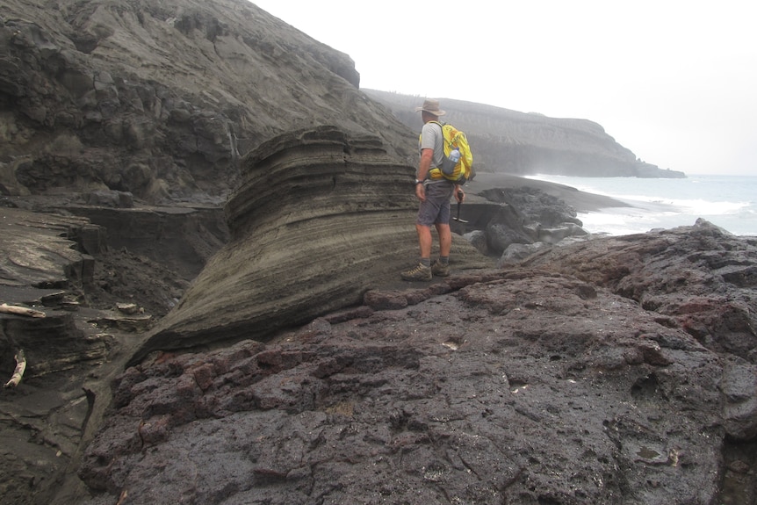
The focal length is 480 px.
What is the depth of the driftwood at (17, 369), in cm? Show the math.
Opposite edges: (22, 349), (8, 388)
True size ≈ 39.3 cm
Size in the image = √((22 − 8)² + (388 − 349)²) = 41 px
Depth = focal length × true size ÷ size in the image = 480 × 39.3 ÷ 41 = 460.1 cm
